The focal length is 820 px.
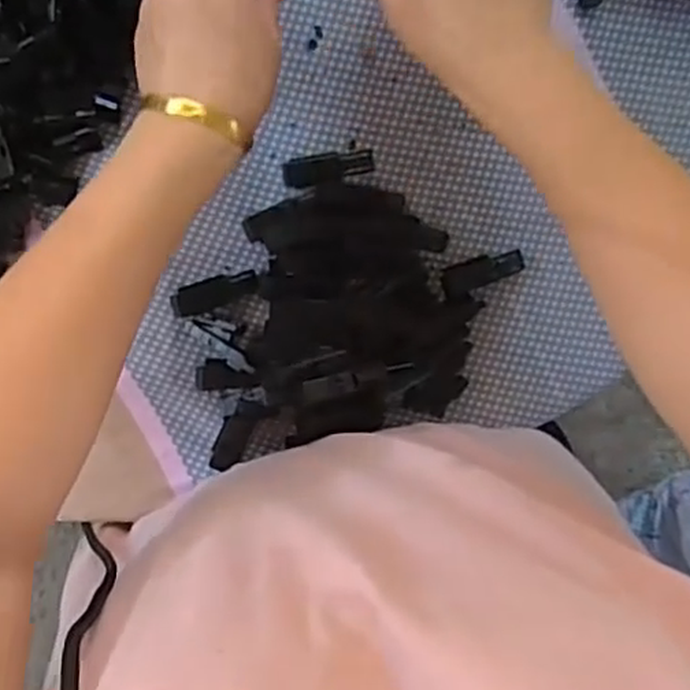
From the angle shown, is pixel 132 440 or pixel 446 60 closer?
pixel 446 60

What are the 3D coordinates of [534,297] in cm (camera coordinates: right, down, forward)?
(11.3, -2.9, 49.9)

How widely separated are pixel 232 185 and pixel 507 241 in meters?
0.166

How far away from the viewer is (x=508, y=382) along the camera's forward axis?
51.1 cm

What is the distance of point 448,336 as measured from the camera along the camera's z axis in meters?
0.479

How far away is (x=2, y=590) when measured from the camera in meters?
0.290

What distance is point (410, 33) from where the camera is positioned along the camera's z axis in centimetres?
37.8

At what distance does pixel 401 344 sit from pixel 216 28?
0.201 m

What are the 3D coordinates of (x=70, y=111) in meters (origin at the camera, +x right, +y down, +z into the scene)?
(-0.150, -0.128, 0.434)

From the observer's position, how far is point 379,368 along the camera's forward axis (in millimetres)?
470

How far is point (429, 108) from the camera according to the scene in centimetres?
47.1

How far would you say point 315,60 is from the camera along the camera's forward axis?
0.463 metres

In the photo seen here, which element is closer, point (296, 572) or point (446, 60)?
point (296, 572)

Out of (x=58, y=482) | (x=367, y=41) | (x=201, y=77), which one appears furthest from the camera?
(x=367, y=41)

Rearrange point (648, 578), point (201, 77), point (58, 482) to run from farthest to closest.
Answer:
1. point (201, 77)
2. point (58, 482)
3. point (648, 578)

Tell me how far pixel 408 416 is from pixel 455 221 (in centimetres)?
11.9

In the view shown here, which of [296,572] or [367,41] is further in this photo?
[367,41]

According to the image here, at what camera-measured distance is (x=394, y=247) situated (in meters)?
0.463

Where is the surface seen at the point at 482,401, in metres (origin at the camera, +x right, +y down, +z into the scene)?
(0.083, 0.034, 0.510)

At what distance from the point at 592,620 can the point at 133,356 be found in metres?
0.315

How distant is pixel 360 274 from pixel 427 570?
8.80 inches

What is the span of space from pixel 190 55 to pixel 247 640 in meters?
0.247

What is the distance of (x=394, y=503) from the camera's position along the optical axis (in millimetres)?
338
